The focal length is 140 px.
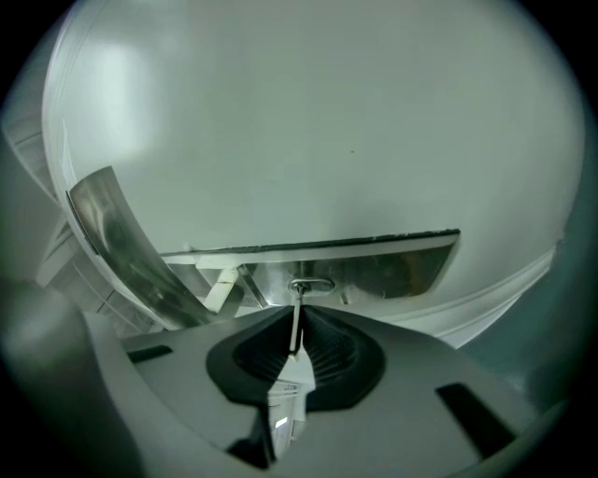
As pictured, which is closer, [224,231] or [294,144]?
[294,144]

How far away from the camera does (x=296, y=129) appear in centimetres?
6.7

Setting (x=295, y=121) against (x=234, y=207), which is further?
(x=234, y=207)

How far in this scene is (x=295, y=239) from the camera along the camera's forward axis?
108mm

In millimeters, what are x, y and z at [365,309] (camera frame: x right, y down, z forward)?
(74, 82, 142)

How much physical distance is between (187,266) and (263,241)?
0.11 meters

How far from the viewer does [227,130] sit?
0.07 metres

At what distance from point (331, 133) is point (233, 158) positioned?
62 mm

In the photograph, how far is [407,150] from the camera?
0.07 meters

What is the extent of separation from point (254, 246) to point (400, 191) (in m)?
0.12

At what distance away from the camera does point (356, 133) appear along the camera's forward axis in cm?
6.5

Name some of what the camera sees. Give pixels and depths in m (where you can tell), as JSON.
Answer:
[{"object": "key", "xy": [297, 306]}, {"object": "keyhole", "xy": [315, 286], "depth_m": 0.125}]

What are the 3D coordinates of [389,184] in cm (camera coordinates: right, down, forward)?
(5.7, -3.4, 7.8)

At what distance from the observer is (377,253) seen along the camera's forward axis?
0.09 metres

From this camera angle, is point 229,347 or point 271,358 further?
point 271,358

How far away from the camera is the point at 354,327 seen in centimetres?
6.7

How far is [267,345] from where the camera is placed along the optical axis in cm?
6.9

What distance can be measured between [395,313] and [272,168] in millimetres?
209
